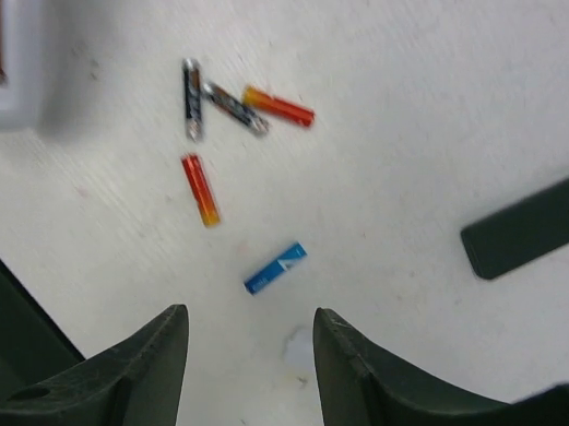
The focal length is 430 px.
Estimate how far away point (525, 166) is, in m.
0.270
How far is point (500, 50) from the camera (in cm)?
25.5
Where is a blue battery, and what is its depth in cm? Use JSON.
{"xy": [295, 253], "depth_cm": 26.6}
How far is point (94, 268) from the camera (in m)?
0.270
